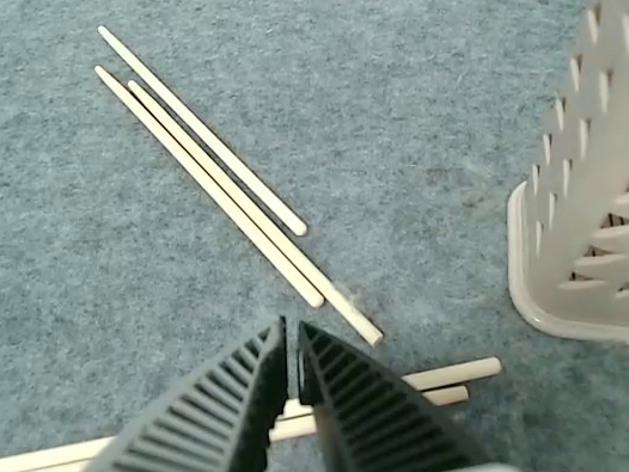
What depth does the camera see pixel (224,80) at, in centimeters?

27

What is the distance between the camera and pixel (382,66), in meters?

0.26

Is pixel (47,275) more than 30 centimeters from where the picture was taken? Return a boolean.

False

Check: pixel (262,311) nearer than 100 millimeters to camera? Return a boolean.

False

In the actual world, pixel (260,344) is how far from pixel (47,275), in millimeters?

133

